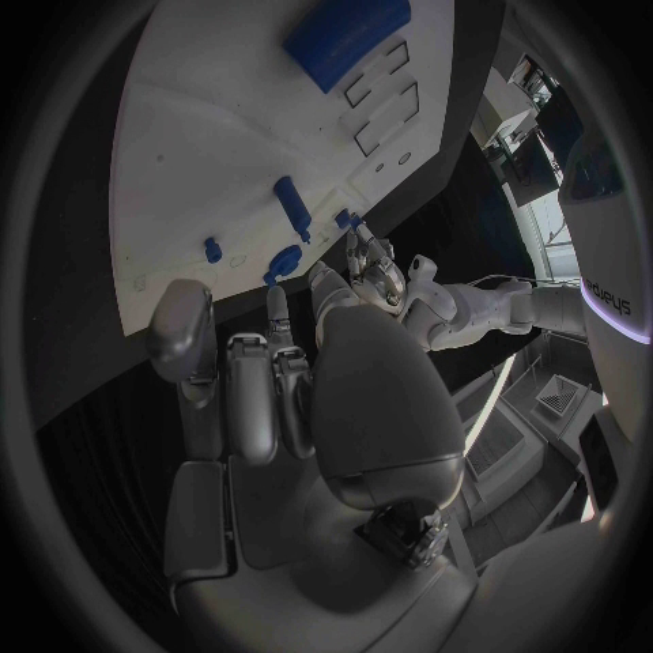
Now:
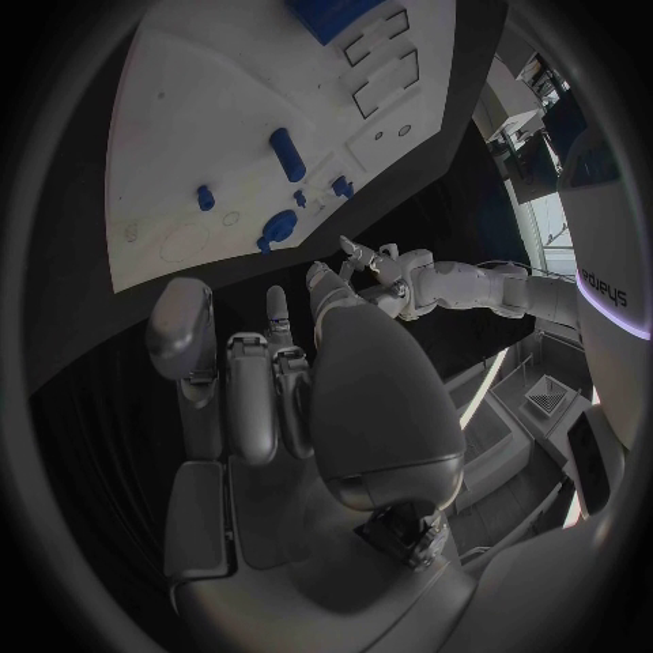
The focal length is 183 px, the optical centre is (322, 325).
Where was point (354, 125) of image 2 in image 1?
[355, 162]
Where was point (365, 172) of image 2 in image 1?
[367, 201]
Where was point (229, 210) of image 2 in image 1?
[235, 254]
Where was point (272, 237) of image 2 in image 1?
[278, 272]
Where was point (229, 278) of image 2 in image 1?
[236, 311]
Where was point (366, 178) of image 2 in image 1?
[368, 207]
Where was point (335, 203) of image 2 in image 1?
[338, 233]
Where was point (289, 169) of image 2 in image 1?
[294, 220]
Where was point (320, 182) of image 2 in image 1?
[323, 218]
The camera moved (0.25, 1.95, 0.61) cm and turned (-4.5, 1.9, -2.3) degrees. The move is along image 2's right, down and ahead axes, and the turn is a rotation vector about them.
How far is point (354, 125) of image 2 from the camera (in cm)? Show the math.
Same point in image 1: (355, 162)
Lens distortion: too large to triangulate
Estimated depth: about 16.1 cm
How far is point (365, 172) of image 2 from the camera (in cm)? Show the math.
Same point in image 1: (367, 201)
Lens distortion: too large to triangulate
Estimated depth: about 26.7 cm
